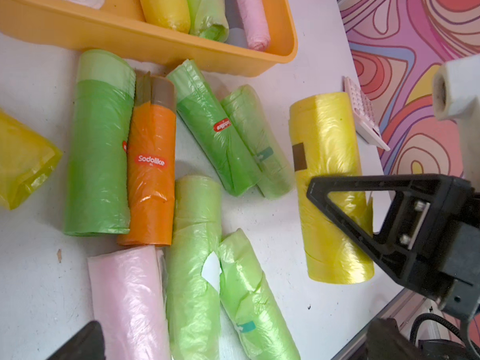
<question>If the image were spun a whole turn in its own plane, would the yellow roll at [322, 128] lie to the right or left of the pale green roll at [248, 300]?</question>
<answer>right</answer>
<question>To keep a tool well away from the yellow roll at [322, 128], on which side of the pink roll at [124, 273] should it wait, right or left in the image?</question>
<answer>left</answer>
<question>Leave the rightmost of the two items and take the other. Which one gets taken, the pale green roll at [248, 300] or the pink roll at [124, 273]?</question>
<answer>the pink roll</answer>
